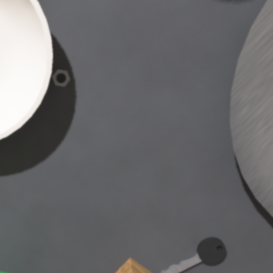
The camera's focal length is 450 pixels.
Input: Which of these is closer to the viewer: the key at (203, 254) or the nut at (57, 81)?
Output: Measured from the camera, the closer of the key at (203, 254) and the nut at (57, 81) is the nut.
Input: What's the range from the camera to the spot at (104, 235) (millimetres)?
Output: Seen from the camera, the spot at (104, 235) lies at a depth of 308 millimeters.
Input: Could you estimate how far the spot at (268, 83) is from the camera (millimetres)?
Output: Relative to the camera, the spot at (268, 83) sits at a depth of 275 millimeters.
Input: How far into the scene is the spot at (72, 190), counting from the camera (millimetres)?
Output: The spot at (72, 190) has a depth from the camera of 295 millimeters.
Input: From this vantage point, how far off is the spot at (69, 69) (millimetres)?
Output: The distance from the camera to the spot at (69, 69) is 271 millimeters.
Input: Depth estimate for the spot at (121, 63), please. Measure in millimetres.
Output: From the viewpoint of this photo, the spot at (121, 63) is 274 millimeters away.
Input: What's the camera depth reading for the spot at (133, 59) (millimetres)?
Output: Relative to the camera, the spot at (133, 59) sits at a depth of 274 millimeters.
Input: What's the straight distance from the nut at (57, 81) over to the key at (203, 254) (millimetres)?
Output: A straight line from the nut at (57, 81) to the key at (203, 254) would be 157 millimeters long.
